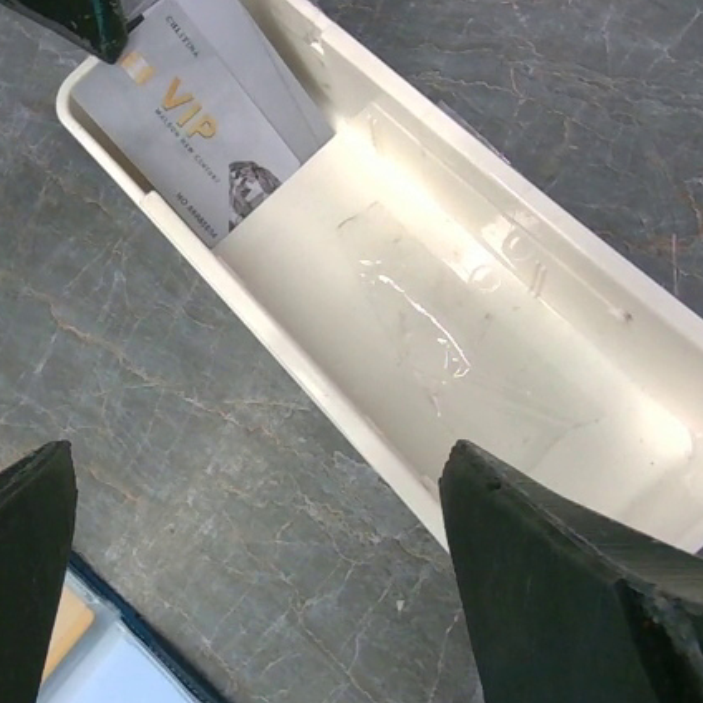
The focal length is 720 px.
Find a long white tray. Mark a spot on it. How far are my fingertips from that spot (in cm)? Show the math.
Where the fingertips would meet: pixel (257, 454), depth: about 15.0 cm
Long white tray: pixel (451, 314), depth: about 27.9 cm
Ahead = object depth - fingertip depth = 27.9 - 15.0 = 12.9 cm
Right of the fingertips: about 7.4 cm
Down from the fingertips: about -4.0 cm
Distance = sqrt(ahead^2 + right^2 + down^2) = sqrt(12.9^2 + 7.4^2 + (-4.0)^2) = 15.4 cm
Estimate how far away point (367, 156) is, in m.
0.303
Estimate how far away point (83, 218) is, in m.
0.342
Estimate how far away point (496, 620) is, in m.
0.114
